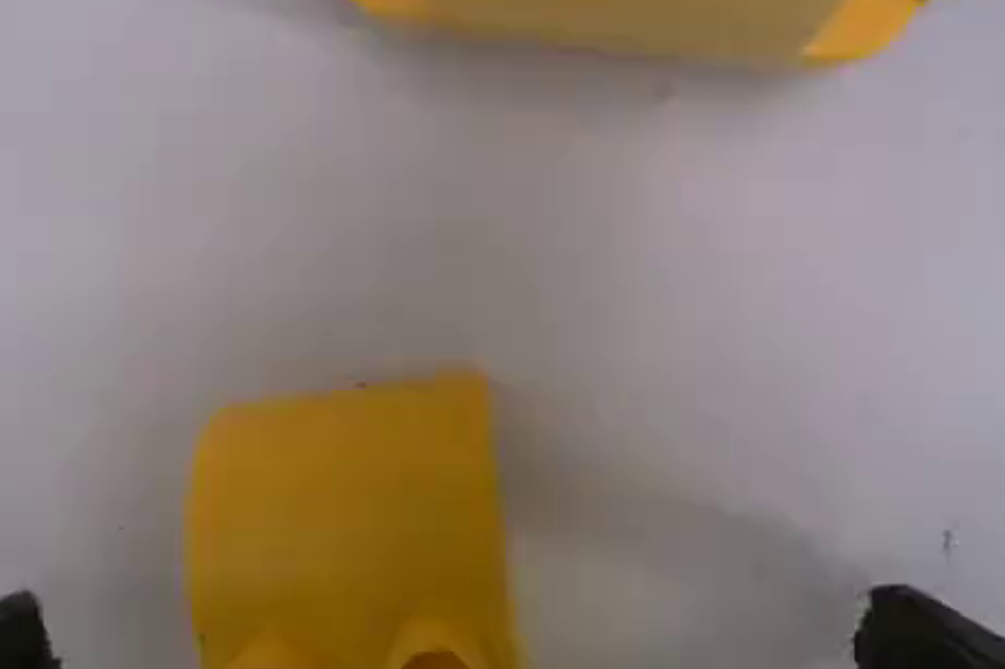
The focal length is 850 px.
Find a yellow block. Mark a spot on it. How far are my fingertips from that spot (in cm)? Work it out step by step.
Where the fingertips would meet: at (459, 637), depth: about 9.5 cm
Yellow block: at (345, 528), depth: about 8.3 cm
Ahead = object depth - fingertip depth = 8.3 - 9.5 = -1.2 cm
Right of the fingertips: about -1.1 cm
Down from the fingertips: about -1.5 cm
Total distance = sqrt(ahead^2 + right^2 + down^2) = sqrt((-1.2)^2 + (-1.1)^2 + (-1.5)^2) = 2.2 cm
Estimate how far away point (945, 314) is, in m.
0.097
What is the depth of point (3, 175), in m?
0.099
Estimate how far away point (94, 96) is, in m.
0.097
